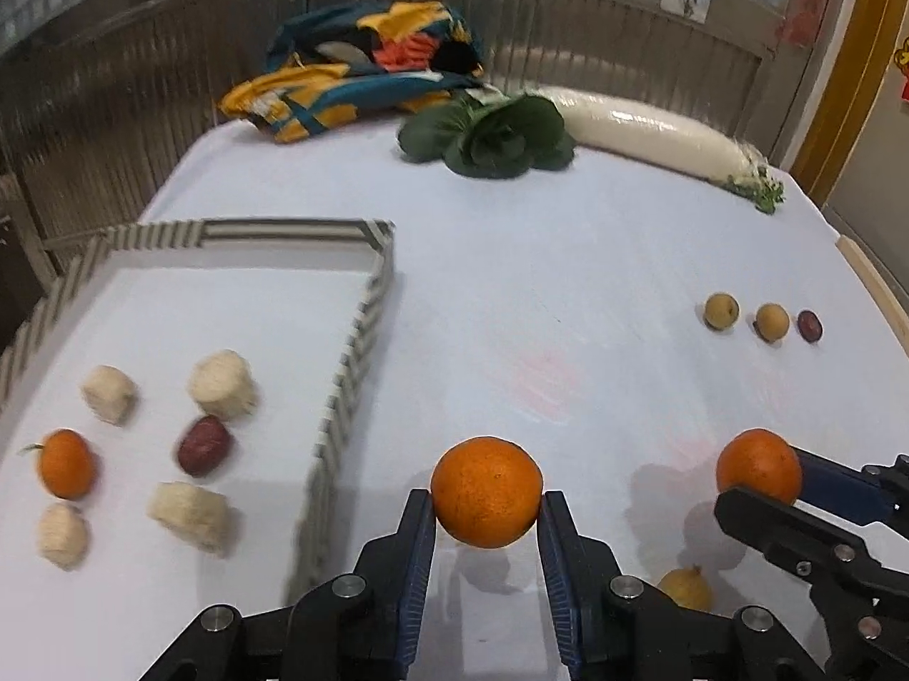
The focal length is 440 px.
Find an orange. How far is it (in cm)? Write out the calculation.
Pixel: (483, 484)
Opposite edges: (431, 478), (539, 505)
Span in pixels = √((539 − 431)² + (505 − 478)²) = 111 px
Actual span ≈ 2.9 cm
Depth = focal length × actual span / span in pixels = 440 × 2.9 / 111 = 11.5 cm
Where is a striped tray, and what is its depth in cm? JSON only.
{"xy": [312, 245], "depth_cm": 23.2}
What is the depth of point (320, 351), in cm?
20.9
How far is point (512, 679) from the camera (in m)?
0.13
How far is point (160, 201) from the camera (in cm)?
30.7
